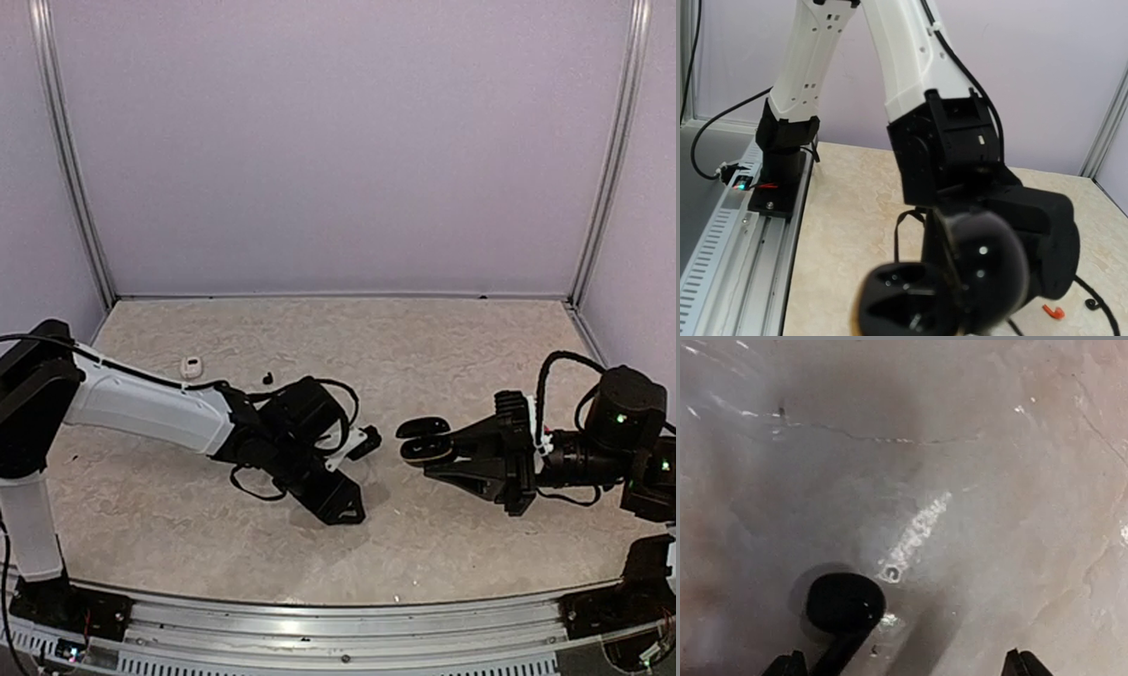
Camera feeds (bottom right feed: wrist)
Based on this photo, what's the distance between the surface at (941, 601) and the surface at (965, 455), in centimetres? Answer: approx 4.1 cm
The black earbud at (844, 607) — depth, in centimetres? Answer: Estimated at 10.4 cm.
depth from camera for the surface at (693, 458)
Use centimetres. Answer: The surface at (693, 458) sits about 8.9 cm away.
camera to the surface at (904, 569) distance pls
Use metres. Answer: Looks like 0.111 m.
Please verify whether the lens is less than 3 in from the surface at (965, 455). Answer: No.
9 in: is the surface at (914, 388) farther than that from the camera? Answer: No.
